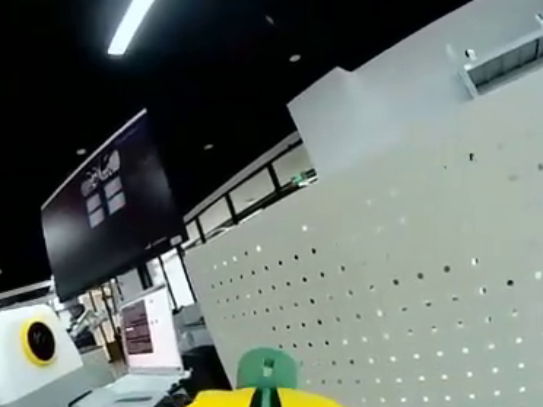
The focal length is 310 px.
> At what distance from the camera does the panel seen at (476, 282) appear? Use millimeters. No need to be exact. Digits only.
205
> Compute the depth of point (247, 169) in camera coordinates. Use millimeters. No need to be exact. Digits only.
4548
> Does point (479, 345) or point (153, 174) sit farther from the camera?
point (153, 174)
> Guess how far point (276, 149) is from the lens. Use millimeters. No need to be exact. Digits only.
4118
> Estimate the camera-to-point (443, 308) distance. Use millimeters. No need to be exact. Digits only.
226
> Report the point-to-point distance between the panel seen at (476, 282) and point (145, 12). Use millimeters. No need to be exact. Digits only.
1891
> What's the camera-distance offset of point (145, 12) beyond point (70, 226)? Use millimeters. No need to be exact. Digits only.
612
